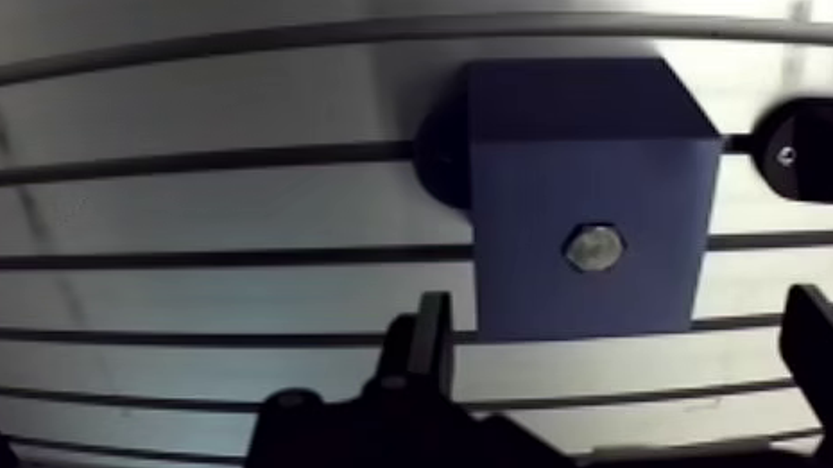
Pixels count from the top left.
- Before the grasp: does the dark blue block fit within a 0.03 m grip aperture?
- nope
